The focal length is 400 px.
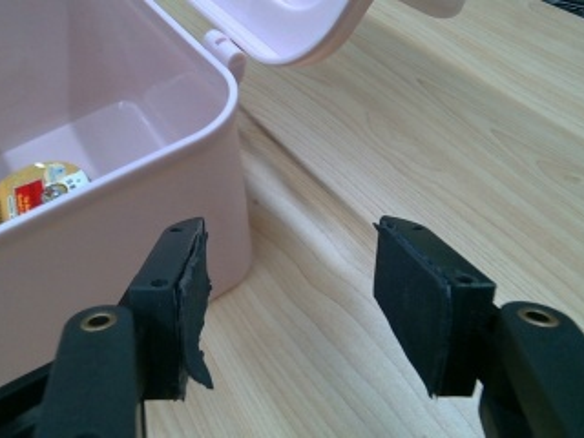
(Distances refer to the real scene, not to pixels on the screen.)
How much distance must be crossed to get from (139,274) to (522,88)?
1.172 feet

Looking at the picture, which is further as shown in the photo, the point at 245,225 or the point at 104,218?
the point at 245,225

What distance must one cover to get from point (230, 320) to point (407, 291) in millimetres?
153

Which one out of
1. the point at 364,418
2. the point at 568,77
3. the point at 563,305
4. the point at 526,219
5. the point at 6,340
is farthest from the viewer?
the point at 568,77

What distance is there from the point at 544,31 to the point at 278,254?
1.099 ft

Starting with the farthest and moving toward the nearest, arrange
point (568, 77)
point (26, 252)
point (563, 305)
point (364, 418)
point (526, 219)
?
1. point (568, 77)
2. point (526, 219)
3. point (563, 305)
4. point (364, 418)
5. point (26, 252)

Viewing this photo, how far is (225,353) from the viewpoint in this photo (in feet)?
0.692

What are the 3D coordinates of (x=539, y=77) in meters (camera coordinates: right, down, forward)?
(0.203, -0.117, 0.343)

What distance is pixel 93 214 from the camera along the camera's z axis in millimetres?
125

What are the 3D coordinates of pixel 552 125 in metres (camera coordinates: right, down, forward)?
(0.192, -0.070, 0.310)

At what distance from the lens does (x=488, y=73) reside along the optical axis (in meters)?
0.347

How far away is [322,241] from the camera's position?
0.826 ft

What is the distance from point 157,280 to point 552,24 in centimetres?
45.3

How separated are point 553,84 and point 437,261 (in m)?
0.337

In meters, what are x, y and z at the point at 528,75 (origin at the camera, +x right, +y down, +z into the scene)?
(0.195, -0.119, 0.344)

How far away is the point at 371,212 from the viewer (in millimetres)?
265

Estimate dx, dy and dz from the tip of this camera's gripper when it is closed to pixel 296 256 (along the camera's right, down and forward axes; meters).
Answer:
(0.003, 0.017, 0.133)

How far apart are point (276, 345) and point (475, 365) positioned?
0.150 metres

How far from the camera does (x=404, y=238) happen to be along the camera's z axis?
0.296ft

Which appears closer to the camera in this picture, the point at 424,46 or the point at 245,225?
the point at 245,225

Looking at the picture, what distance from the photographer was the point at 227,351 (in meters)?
0.212

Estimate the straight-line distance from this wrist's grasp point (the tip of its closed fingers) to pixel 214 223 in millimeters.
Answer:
68

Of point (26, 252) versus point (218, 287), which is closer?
point (26, 252)

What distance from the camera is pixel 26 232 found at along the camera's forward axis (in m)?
0.113

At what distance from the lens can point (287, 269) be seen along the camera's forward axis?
24.0 cm

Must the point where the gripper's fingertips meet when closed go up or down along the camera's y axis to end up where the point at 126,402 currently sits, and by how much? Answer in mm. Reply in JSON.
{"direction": "down", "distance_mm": 17}

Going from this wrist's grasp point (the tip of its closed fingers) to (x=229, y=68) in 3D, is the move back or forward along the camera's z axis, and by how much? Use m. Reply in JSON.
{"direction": "forward", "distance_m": 0.037}
